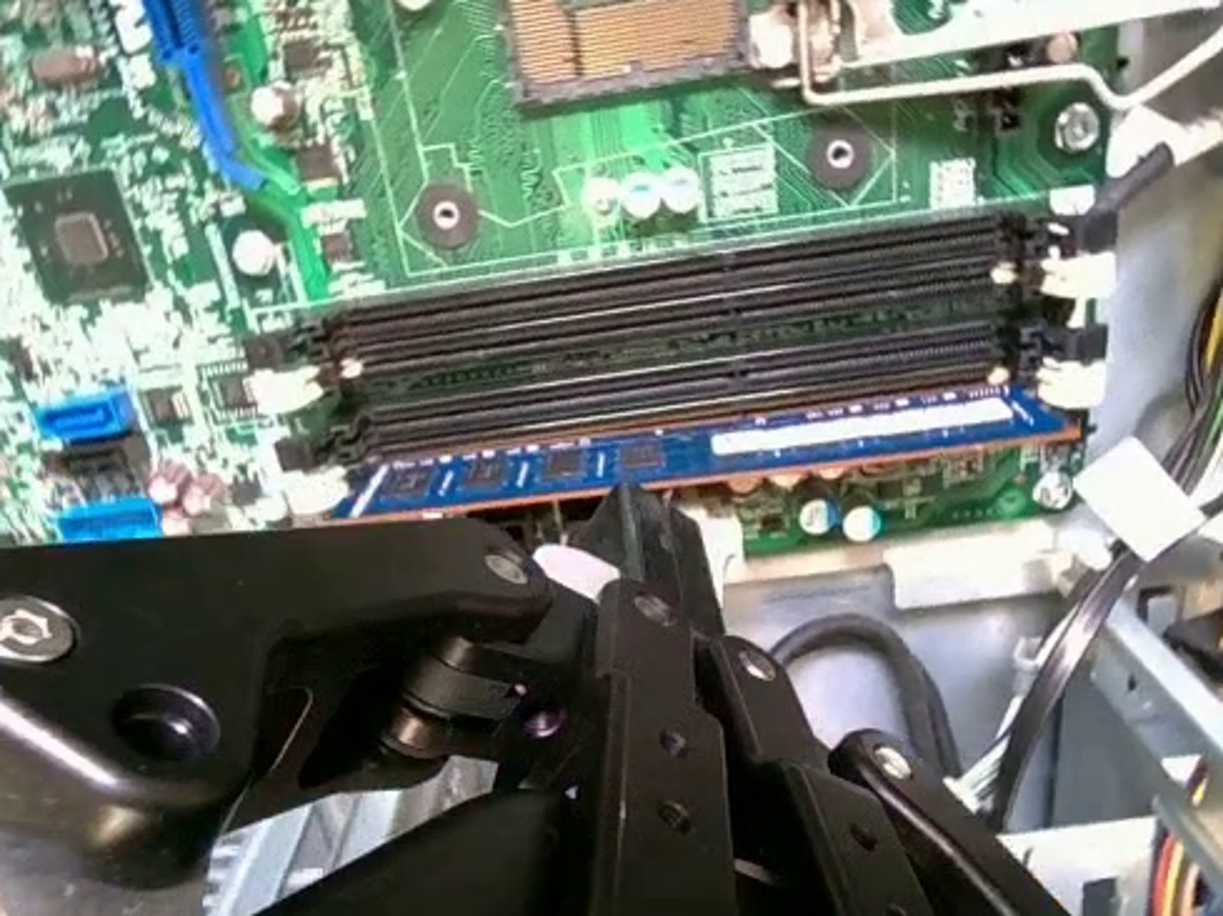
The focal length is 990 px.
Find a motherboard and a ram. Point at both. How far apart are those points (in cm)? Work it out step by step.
Motherboard: pixel (528, 191), depth ≈ 18.9 cm
Ram: pixel (706, 459), depth ≈ 18.2 cm
Offset in the image plane ≈ 6.2 cm
Depth offset = 18.9 - 18.2 = 0.7 cm
Distance = √(offset in the image plane² + depth offset²) = √(6.2² + 0.7²) = 6.2 cm
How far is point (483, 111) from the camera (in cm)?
18.3
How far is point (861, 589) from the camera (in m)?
0.240
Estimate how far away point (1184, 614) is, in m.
0.235
